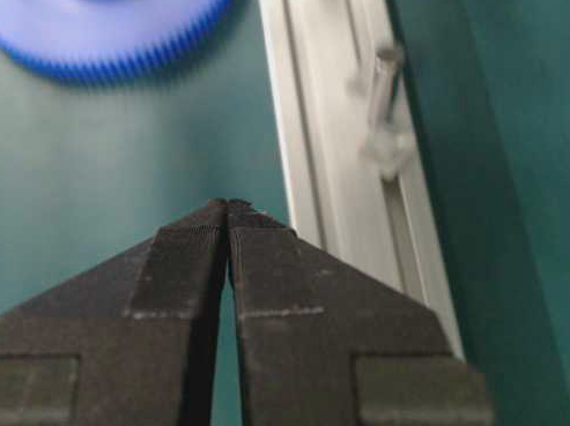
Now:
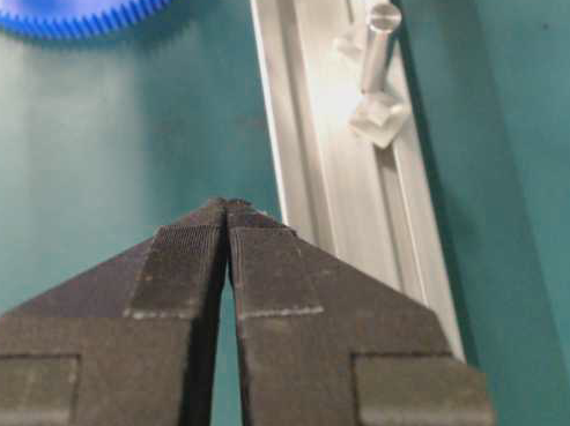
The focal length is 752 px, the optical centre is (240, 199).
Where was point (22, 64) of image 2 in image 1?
[51, 101]
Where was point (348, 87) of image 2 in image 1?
[356, 122]
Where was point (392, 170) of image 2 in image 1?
[398, 198]
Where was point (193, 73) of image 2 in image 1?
[211, 110]
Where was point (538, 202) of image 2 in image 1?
[538, 231]
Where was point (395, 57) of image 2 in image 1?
[400, 95]
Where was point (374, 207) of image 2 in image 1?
[381, 232]
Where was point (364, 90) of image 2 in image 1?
[371, 125]
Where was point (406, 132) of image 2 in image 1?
[411, 164]
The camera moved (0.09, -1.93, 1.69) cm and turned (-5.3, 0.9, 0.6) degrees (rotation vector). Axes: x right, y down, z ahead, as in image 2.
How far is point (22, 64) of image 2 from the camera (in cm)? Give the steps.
Match in image 1: (51, 101)
Lens distortion: small
Corrected for the turn = (51, 101) rotated by (5.3, -0.9, -0.6) degrees = (34, 31)
Parallax in y = 31 - 64 = -33 px
Pixels from centre = 31 - 199 = -168 px
Depth = (focal length * move down - pixels from centre * move ahead) / parallax = (752 * (-1.93) - (-168) * 1.69) / (-33) = (-1451.36 - (-283.92)) / (-33) = -1167.44 / (-33) = 35.4 cm
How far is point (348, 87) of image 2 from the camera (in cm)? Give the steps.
Match in image 1: (356, 122)
Lens distortion: small
Corrected for the turn = (356, 122) rotated by (5.3, -0.9, -0.6) degrees = (344, 50)
Parallax in y = 50 - 87 = -37 px
Pixels from centre = 50 - 199 = -149 px
Depth = (focal length * move down - pixels from centre * move ahead) / parallax = (752 * (-1.93) - (-149) * 1.69) / (-37) = (-1451.36 - (-251.81)) / (-37) = -1199.55 / (-37) = 32.4 cm
